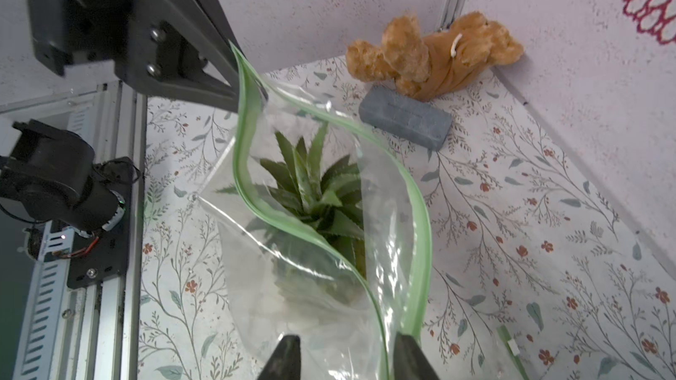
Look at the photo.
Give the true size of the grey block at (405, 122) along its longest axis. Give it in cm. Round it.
~16 centimeters
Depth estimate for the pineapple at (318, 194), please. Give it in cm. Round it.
~20 centimeters
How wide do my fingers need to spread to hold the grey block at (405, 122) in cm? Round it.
~7 centimeters
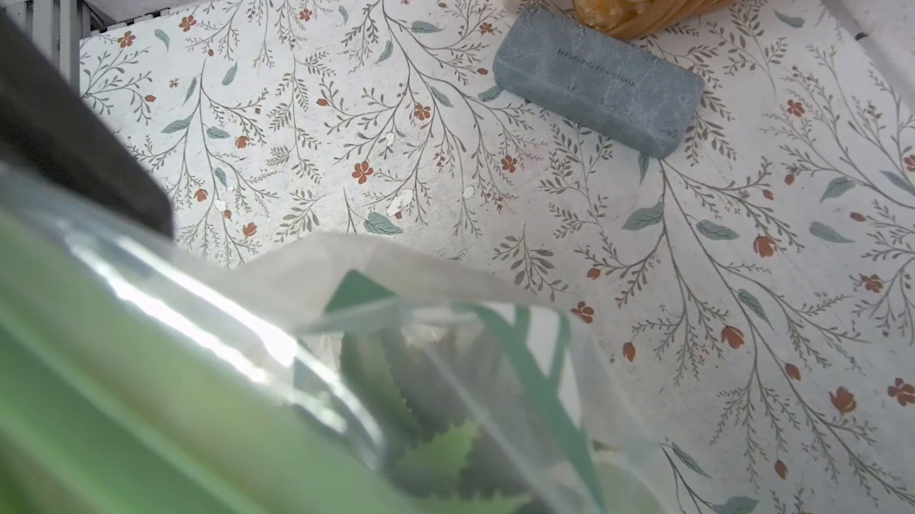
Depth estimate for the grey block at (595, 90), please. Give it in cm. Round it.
~34 centimeters
